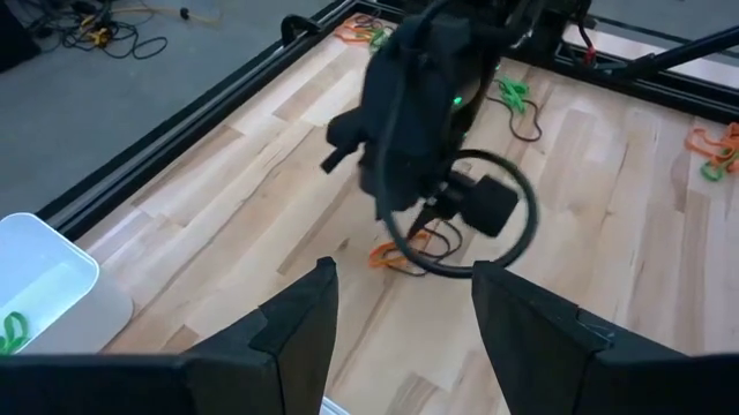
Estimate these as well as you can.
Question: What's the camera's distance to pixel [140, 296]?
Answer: about 0.40 m

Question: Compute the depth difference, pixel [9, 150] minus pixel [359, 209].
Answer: about 1.20 m

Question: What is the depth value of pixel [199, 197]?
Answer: about 0.48 m

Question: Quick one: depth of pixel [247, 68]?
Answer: about 2.02 m

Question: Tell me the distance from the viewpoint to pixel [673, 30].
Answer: about 2.17 m

